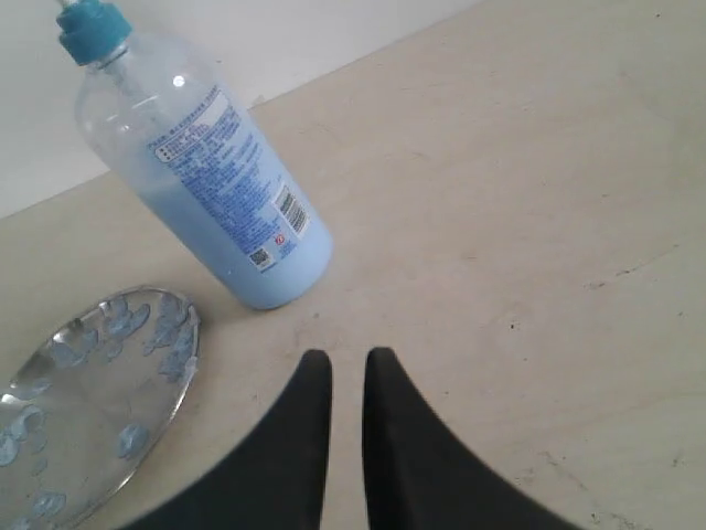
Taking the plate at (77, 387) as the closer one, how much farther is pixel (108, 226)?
Around 19.1cm.
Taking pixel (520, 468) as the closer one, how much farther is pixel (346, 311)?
Around 11.7cm.
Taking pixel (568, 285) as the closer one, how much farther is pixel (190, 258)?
Around 20.0cm.
